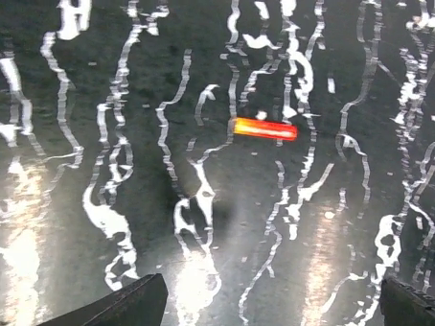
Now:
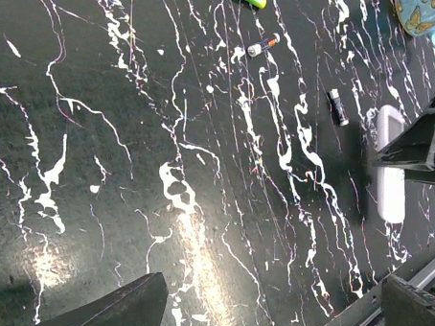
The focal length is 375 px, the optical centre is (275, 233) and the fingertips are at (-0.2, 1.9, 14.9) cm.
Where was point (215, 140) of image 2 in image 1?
out of view
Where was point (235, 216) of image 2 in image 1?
[421, 284]
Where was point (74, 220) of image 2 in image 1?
[304, 233]
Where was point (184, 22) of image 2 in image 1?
out of view
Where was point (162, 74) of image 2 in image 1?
[427, 138]
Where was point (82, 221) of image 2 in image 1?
[309, 237]
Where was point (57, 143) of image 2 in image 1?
[322, 168]
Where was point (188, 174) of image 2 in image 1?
[403, 232]
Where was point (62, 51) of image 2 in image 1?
[363, 97]
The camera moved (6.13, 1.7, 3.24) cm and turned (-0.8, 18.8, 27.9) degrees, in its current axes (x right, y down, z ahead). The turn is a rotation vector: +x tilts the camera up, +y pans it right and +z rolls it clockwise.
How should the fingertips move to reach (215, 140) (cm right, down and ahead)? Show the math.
Same point in image 1: out of view, so can't triangulate
Depth by eye ≈ 32.5 cm
Right of the camera = (x - centre x) × depth / focal length = (215 - 275) × 32.5 / 375 = -5.2 cm
Down from the camera = (y - centre y) × depth / focal length = (140 - 233) × 32.5 / 375 = -8.1 cm
Offset = (right, down, depth) - fingertips = (-5.2, -8.1, 32.5) - (-0.2, 1.9, 14.9) = (-5.0, -10.0, 17.6) cm
Between the fingers? no
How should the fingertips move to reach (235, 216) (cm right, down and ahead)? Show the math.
Same point in image 1: (421, 284)
Lens distortion: small
Without the rotation = (421, 284) rotated by (0.8, -18.8, -27.9) degrees = (301, 235)
Disparity in x = 301 - 235 = 66 px
Pixels from centre = 301 - 275 = 26 px
Depth = (focal length × move right - pixels from centre × move ahead) / disparity = (375 × 6.13 - 26 × 3.24) / 66 = (2298.75 - 84.24) / 66 = 2214.51 / 66 = 33.6 cm
Right of the camera = (x - centre x) × depth / focal length = (235 - 275) × 33.6 / 375 = -3.6 cm
Down from the camera = (y - centre y) × depth / focal length = (216 - 233) × 33.6 / 375 = -1.5 cm
Offset = (right, down, depth) - fingertips = (-3.6, -1.5, 33.6) - (-0.2, 1.9, 14.9) = (-3.4, -3.4, 18.7) cm
Between the fingers? no
